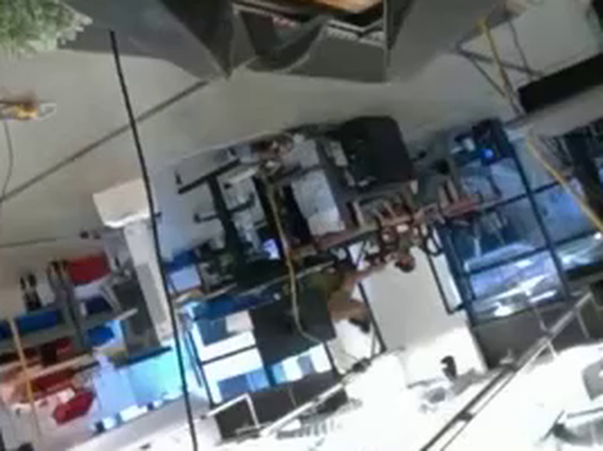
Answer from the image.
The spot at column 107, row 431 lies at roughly 18.9 feet from the camera.
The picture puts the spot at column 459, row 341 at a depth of 18.6 feet.
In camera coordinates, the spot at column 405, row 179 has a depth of 17.2 feet.
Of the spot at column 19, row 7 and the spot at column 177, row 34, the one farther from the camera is the spot at column 19, row 7.
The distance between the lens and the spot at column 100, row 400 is 19.0 feet.
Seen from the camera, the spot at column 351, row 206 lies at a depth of 17.2 feet.
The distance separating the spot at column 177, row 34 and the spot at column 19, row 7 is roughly 0.9 feet.
